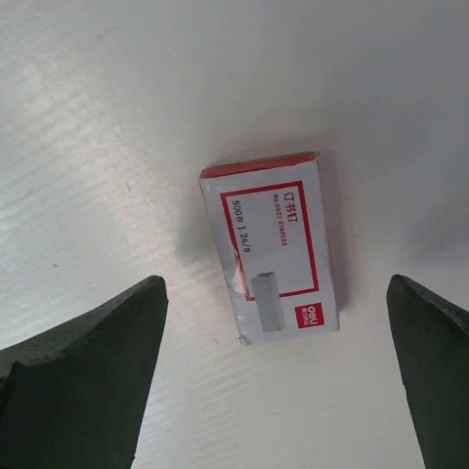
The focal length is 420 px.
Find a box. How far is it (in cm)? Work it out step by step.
Pixel: (261, 192)
Edge pixels: (220, 257), (326, 240)
Apparent span = √((326 − 220)² + (257 − 240)²) = 107 px
Actual span ≈ 3.7 cm
Distance = focal length × actual span ÷ apparent span = 420 × 3.7 ÷ 107 = 14.5 cm
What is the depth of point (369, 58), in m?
0.13
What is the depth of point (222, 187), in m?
0.14
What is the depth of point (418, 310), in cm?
11.6
